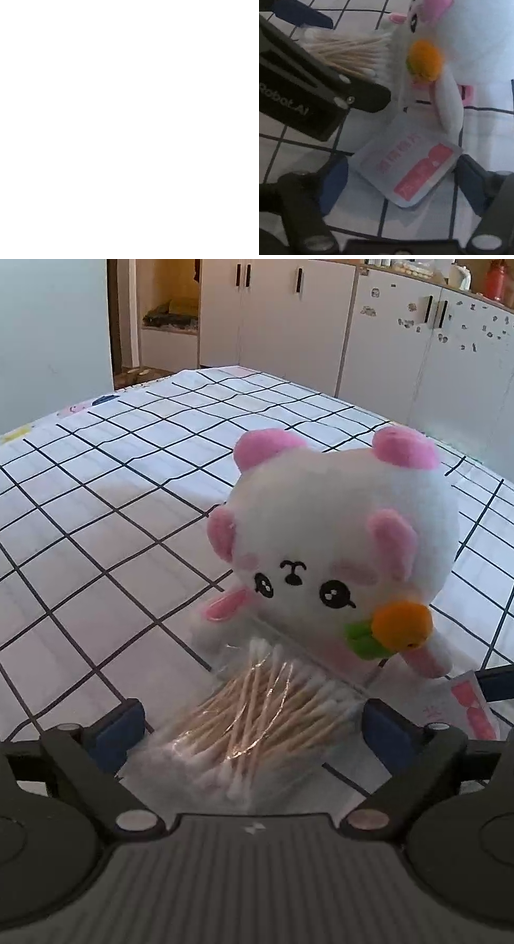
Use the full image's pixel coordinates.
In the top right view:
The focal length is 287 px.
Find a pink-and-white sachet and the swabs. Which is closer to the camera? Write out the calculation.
Pink-and-white sachet: pixel (414, 170), depth ≈ 15.4 cm
Swabs: pixel (349, 51), depth ≈ 19.4 cm
Depths: 15.4 < 19.4
Closer: pink-and-white sachet
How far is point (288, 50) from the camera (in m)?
0.118
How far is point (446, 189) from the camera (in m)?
0.157
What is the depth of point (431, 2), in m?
0.150
